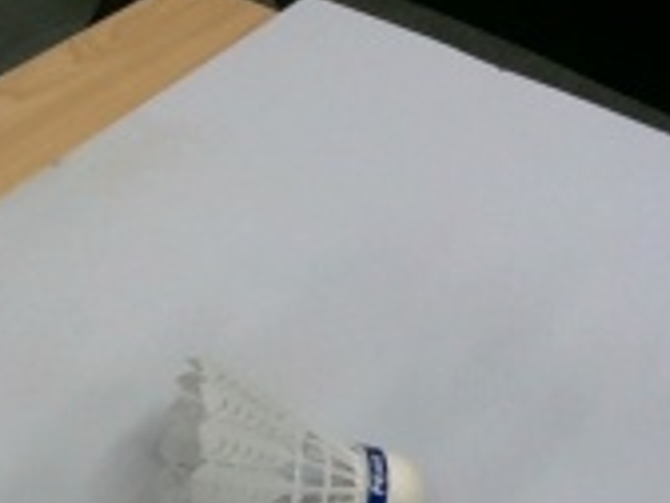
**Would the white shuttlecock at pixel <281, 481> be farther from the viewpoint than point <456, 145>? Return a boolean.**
false

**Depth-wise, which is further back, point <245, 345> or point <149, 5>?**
point <149, 5>

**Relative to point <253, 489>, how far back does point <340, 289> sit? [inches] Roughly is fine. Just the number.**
4

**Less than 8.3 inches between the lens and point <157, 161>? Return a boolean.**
false

